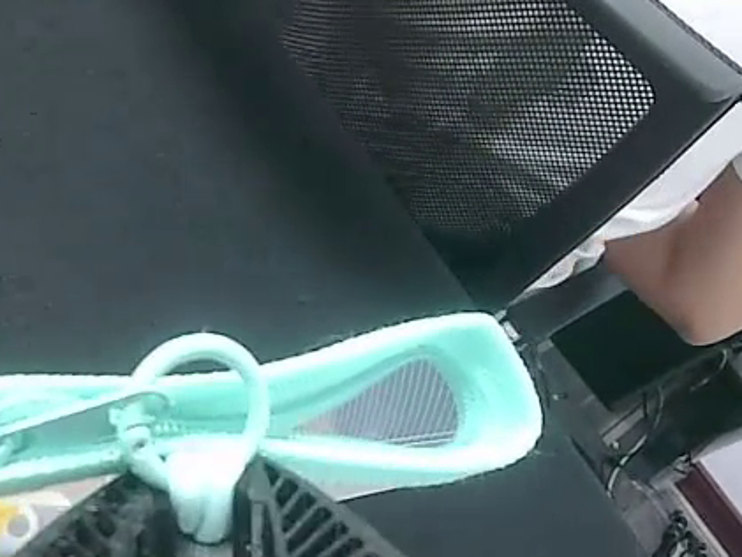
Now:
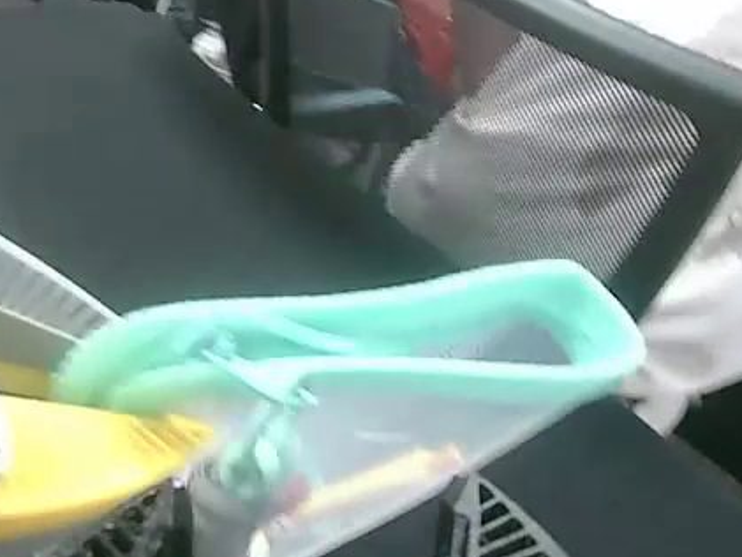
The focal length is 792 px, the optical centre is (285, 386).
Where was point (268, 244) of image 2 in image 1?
[188, 148]
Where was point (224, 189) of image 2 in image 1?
[150, 69]
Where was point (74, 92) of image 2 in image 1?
out of view
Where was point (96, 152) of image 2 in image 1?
out of view
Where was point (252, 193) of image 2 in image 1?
[182, 80]
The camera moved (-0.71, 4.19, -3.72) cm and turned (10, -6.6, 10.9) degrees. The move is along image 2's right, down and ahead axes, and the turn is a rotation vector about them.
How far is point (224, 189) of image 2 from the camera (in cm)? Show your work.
Match in image 1: (150, 69)
Lens distortion: small
With the camera's turn undone = (150, 69) rotated by (-10, 6.6, -10.9) degrees = (205, 244)
Shift in y = 244 - 189 = 55 px
Pixels from centre = 244 - 386 = -142 px
Depth = (focal length · move down - pixels from centre · move ahead) / shift = (792 · 4.19 - (-142) · (-3.72)) / 55 = (3318.48 - 528.24) / 55 = 2790.24 / 55 = 50.7 cm
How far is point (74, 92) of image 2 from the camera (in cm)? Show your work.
Match in image 1: out of view, so can't triangulate
Estimated depth ≈ 53.9 cm
